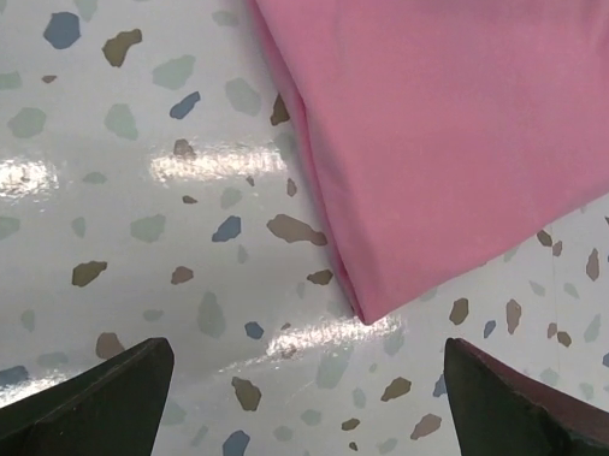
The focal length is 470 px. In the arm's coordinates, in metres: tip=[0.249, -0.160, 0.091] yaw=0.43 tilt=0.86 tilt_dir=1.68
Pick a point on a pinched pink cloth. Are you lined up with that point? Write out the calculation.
Pinched pink cloth: at (463, 108)
Spot straight below the gripper: (253, 314)
Gap right in the image: about 0.109 m
Gap up in the image: about 0.106 m
Image right, in the arm's axes = (cos(yaw), sin(yaw)) = (cos(0.43), sin(0.43)) = (0.909, 0.417)
Image up, in the arm's axes = (-sin(yaw), cos(yaw)) = (-0.417, 0.909)
Move = gap right * image right + gap up * image up = 0.109 * (0.909, 0.417) + 0.106 * (-0.417, 0.909) = (0.055, 0.142) m
New position = tip + move = (0.249, -0.160) + (0.055, 0.142) = (0.304, -0.018) m
Length of the move = sqrt(0.055^2 + 0.142^2) = 0.152 m
Lined up (within 0.02 m)? 0.152 >= 0.02, so no
